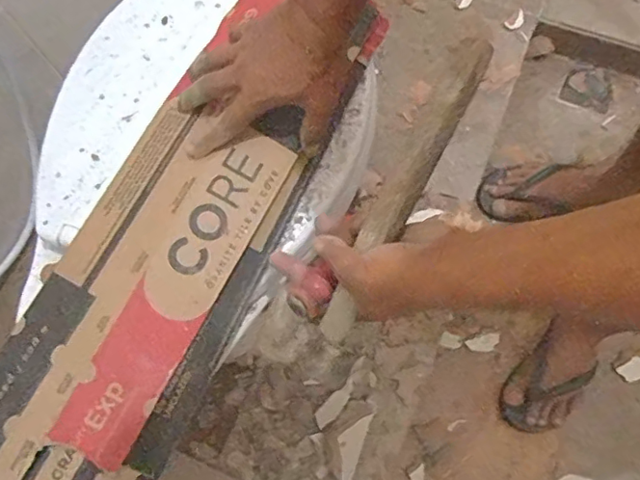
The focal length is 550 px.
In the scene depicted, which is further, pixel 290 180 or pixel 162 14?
pixel 162 14

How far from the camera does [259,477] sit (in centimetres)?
87.4

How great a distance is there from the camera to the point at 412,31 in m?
1.08

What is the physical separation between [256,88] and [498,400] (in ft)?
2.39

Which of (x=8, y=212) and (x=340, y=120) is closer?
(x=340, y=120)

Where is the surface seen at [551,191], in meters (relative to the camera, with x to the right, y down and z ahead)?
(0.430, -0.090, 1.047)

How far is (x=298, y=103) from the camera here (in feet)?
1.69

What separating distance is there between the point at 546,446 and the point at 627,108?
26.88 inches

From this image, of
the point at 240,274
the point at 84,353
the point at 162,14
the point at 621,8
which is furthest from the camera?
the point at 621,8

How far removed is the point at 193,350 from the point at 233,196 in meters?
0.15

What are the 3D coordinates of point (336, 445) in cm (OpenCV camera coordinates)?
(2.5, 32.1, 85.4)

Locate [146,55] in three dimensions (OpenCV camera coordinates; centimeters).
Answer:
(-19.4, -20.6, 60.4)

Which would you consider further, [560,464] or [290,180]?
[560,464]

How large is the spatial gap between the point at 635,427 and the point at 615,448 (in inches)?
2.04

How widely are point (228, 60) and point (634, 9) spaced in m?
0.98

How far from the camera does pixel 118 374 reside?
0.49 m

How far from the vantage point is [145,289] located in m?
0.50

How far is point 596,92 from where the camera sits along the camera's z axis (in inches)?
45.20

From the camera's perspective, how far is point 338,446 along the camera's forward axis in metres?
0.85

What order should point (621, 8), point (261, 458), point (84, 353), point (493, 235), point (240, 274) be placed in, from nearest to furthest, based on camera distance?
point (84, 353), point (240, 274), point (261, 458), point (493, 235), point (621, 8)

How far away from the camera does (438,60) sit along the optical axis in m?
1.06

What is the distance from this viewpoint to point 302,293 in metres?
0.47

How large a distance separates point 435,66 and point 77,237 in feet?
2.51
